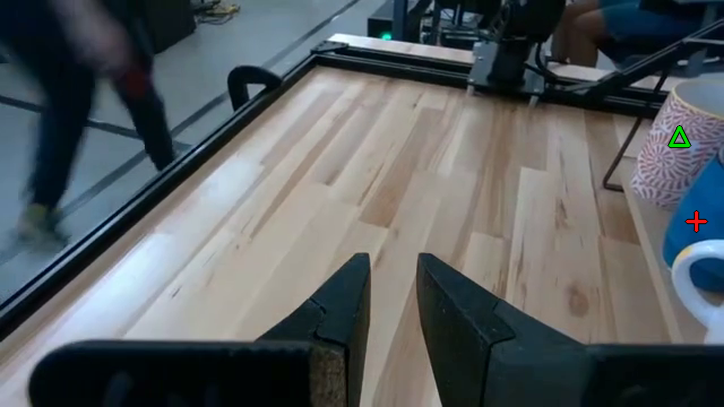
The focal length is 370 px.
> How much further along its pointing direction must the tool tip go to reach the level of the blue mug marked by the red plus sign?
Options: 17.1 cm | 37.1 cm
17.1 cm
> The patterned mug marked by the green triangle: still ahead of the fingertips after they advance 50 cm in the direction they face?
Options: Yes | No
No
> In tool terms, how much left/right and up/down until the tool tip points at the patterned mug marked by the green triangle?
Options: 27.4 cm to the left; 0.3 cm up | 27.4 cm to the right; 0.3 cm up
27.4 cm to the right; 0.3 cm up
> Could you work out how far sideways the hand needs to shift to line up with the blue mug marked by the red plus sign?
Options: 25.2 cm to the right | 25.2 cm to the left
25.2 cm to the right
